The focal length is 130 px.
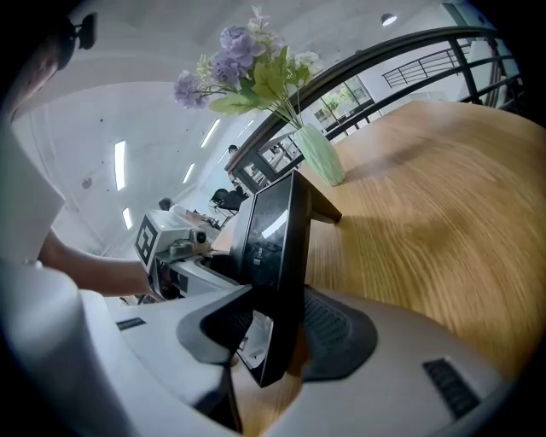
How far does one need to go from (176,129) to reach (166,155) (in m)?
0.989

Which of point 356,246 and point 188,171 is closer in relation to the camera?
point 356,246

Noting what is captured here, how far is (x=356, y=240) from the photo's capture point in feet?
0.446

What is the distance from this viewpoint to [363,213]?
15.2cm

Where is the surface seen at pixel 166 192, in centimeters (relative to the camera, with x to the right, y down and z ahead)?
(-460.8, -124.2, 446.0)

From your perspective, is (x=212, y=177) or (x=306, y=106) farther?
(x=212, y=177)

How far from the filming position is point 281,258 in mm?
98

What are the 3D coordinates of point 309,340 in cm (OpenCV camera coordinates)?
(2.7, 9.2, 7.8)

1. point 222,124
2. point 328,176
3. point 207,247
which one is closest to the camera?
point 207,247

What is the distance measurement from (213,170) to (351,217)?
5.859m

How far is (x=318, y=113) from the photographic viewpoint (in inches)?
163.56

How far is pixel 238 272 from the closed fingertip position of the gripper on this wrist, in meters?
0.036

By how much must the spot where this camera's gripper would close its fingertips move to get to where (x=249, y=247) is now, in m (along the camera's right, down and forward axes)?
(-0.019, -0.028, 0.019)

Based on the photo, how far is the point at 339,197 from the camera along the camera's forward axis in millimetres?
212

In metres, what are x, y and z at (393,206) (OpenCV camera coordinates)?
(0.142, -0.018, 0.122)

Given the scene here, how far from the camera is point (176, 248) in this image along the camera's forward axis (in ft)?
0.457

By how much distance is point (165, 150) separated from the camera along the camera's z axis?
9.658 feet

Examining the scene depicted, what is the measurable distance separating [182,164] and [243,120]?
2912mm

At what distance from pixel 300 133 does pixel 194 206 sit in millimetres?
6249

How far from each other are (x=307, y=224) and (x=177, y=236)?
171mm

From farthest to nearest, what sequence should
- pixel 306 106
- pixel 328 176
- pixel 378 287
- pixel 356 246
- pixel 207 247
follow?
pixel 306 106
pixel 328 176
pixel 207 247
pixel 356 246
pixel 378 287

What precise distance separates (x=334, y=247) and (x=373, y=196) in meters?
0.093

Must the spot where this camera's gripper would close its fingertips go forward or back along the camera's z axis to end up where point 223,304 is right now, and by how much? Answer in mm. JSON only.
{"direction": "back", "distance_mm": 44}

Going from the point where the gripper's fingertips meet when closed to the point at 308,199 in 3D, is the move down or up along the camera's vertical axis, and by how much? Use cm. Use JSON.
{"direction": "up", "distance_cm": 7.3}

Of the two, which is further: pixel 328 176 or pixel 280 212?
pixel 328 176

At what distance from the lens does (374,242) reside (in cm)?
11.6

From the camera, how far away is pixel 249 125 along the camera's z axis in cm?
393.1
